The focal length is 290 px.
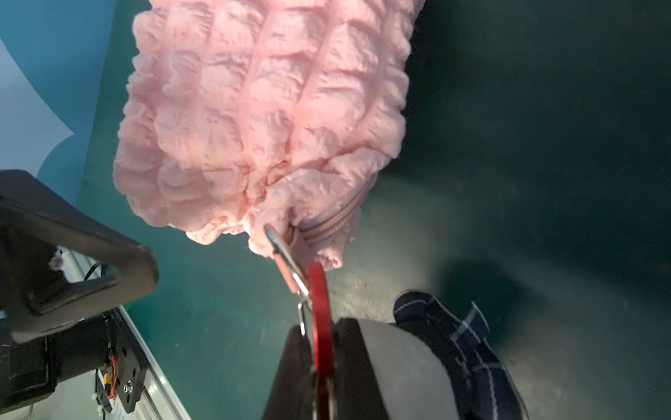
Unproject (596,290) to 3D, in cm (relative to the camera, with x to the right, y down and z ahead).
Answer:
(11.7, 3.3, 15.0)

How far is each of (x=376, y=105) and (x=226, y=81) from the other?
0.068 m

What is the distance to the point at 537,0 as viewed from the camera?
0.516ft

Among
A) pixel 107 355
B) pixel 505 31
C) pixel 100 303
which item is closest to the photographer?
pixel 100 303

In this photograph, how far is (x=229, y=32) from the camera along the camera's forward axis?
127mm

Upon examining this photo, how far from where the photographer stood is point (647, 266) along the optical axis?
141 millimetres

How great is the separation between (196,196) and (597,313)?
0.191 metres

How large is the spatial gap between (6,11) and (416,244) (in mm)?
688

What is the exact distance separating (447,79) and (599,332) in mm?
137

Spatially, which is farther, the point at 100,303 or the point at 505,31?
the point at 505,31

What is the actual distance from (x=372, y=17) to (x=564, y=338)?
16.4cm

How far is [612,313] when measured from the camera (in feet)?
0.483

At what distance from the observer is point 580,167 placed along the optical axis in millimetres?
151

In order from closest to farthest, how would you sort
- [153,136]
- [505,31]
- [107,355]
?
[153,136] < [505,31] < [107,355]

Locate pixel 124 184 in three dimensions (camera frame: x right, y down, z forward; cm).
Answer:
(-10.3, -1.2, 13.2)

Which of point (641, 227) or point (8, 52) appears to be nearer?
point (641, 227)

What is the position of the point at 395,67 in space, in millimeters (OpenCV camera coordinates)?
(27, -60, 131)

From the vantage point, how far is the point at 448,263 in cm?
18.2

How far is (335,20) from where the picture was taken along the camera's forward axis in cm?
12.3

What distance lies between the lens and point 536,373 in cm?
16.2

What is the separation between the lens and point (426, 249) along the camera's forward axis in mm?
188

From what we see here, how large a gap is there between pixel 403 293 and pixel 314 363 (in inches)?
4.99

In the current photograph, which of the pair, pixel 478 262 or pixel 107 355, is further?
pixel 107 355
